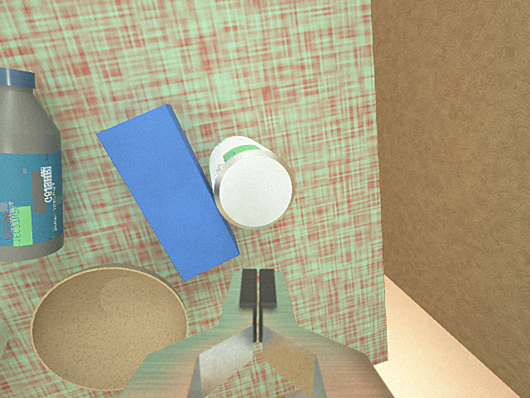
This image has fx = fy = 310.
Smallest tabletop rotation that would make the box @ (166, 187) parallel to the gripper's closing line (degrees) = 67°
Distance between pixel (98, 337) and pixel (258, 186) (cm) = 28.2 centimetres
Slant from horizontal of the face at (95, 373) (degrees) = 66°
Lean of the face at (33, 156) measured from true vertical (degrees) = 46°
